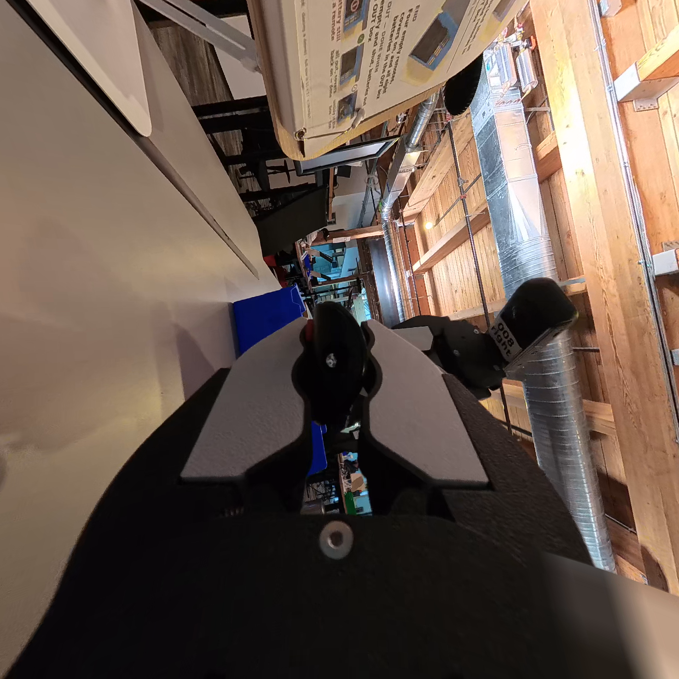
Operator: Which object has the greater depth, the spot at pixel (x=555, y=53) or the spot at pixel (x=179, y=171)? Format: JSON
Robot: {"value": "spot at pixel (x=555, y=53)"}
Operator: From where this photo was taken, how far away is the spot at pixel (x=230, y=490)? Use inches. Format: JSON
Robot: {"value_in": 2.4}
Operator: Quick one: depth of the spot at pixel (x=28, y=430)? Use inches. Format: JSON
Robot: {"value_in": 4.7}
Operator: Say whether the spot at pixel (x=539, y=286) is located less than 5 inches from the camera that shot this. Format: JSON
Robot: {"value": false}
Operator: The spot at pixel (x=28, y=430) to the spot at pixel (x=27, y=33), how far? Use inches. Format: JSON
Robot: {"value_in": 8.2}
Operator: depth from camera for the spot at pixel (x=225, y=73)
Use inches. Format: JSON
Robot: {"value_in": 174.1}
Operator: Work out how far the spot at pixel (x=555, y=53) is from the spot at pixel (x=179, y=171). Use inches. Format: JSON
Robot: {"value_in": 124.1}
